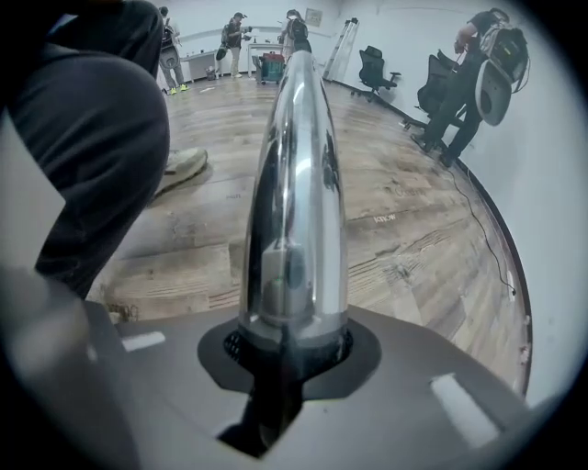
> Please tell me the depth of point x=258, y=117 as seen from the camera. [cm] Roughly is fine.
64 centimetres.
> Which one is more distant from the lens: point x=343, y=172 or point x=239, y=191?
Point x=343, y=172.
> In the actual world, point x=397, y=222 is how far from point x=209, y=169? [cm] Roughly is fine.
60 centimetres.
